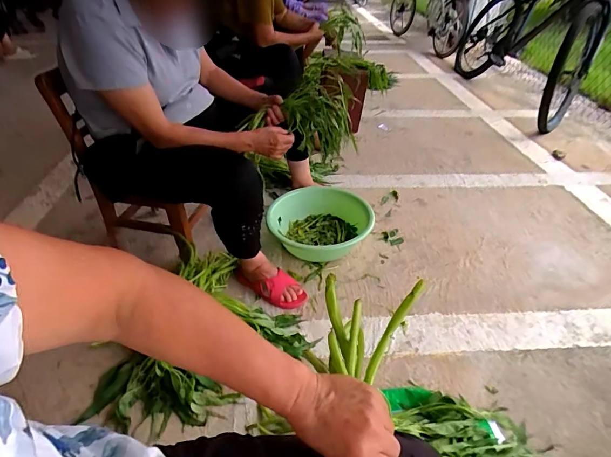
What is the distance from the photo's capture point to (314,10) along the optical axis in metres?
2.413

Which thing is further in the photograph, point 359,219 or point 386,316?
point 359,219

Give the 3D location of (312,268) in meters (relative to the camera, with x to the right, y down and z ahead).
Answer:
(0.022, 0.132, 1.212)

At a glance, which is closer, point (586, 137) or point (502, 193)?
point (502, 193)

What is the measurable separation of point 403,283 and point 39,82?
1.146 meters

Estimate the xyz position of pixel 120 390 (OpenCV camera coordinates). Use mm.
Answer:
(-440, 387, 878)

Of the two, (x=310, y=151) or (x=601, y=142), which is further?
(x=601, y=142)

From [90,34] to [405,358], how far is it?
105.6 cm

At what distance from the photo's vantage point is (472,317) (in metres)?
1.058

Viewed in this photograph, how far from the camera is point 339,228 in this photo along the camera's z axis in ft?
4.328

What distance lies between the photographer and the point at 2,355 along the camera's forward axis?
200mm

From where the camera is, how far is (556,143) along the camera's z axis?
1.983 metres

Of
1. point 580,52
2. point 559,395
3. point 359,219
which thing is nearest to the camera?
point 559,395

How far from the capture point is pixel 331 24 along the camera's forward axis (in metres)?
1.732

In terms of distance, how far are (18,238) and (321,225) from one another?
3.685 feet

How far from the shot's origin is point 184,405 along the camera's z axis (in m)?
0.839

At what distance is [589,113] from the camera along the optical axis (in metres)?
2.275

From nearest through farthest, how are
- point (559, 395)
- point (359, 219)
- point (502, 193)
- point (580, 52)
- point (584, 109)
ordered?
point (559, 395) → point (359, 219) → point (502, 193) → point (580, 52) → point (584, 109)

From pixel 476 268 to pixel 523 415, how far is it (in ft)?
1.567

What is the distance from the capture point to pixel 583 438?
31.61 inches

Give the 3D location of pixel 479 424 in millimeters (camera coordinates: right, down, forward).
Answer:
(369, 417, 785)

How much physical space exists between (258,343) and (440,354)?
0.756m

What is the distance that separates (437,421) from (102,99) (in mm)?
1060
